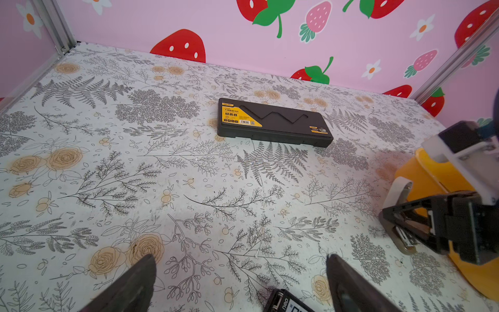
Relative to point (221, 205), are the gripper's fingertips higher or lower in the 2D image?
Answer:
lower
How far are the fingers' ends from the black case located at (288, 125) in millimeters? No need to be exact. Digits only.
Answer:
318
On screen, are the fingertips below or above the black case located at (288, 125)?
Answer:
below
